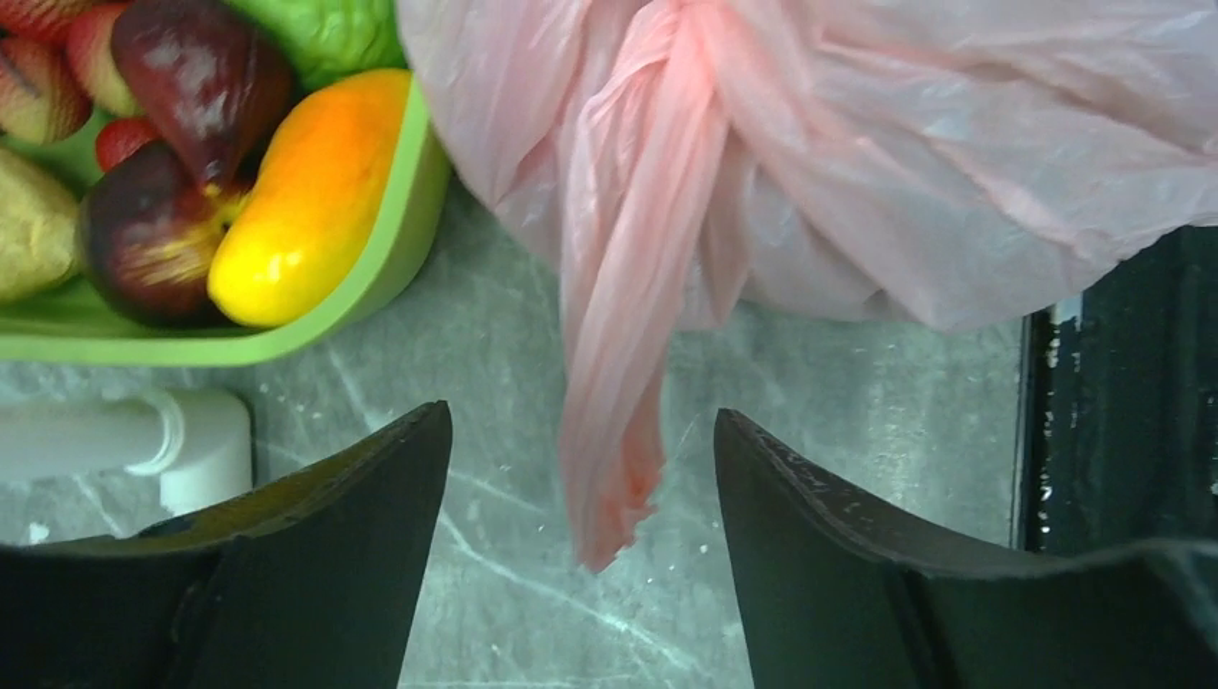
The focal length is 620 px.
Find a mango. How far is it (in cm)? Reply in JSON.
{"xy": [293, 243], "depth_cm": 20.3}
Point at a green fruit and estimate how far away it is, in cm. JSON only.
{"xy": [336, 35], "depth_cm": 22.5}
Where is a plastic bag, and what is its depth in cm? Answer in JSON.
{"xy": [830, 158], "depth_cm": 15.1}
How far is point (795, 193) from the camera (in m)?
0.16
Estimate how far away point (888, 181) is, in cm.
15.2
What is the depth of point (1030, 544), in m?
0.24
